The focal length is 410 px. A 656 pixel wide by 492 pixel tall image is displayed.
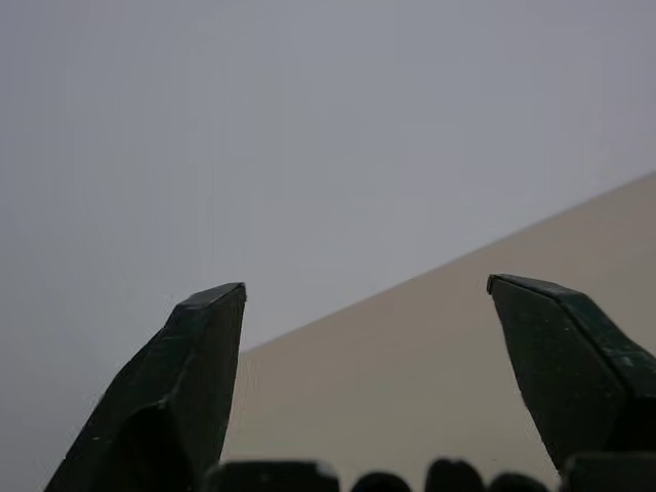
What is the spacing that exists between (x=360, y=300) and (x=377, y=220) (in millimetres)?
123

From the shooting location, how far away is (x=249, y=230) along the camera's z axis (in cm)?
59.7

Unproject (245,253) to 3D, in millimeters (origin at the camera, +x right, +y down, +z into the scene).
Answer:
(-123, 8, 606)

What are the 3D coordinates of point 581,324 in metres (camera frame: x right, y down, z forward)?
(0.044, 0.013, 0.070)

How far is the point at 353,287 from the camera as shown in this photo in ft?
2.07

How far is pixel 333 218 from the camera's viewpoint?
60.2cm

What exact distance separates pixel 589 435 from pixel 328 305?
575 millimetres

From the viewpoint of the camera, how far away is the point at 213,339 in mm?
76

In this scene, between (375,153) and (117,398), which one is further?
(375,153)

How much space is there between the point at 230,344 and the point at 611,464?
7.0 cm

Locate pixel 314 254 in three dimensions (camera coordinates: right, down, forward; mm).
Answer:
(-21, 9, 614)

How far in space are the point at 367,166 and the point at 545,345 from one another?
52.7 cm

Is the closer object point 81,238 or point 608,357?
point 608,357

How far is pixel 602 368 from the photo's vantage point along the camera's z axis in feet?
0.20

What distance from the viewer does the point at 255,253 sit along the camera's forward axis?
0.61 metres

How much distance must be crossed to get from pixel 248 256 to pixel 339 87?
0.907ft

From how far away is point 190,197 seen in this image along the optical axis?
578 millimetres

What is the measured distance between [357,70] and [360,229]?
224 mm

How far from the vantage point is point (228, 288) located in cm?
10.0

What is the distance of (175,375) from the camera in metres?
0.06
